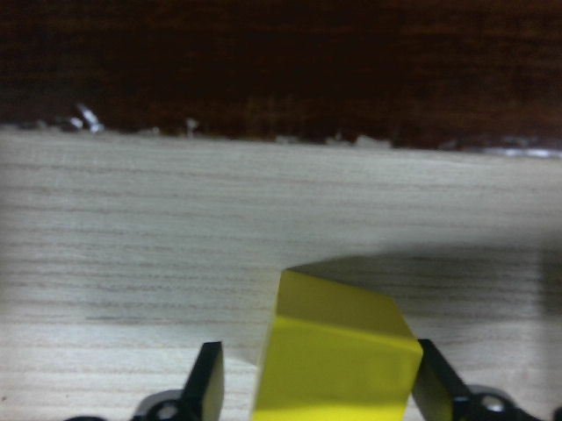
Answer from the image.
> In the left-right direction, how far is the block at (338,354) from the fingers?
Something like 5mm to the right.
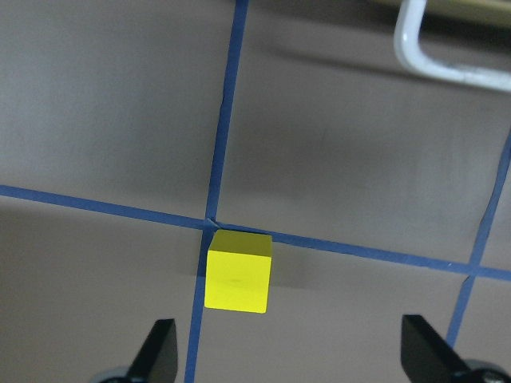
> In the left-right direction, how far is the bright yellow block from the fingers?
Something like 29mm to the left.
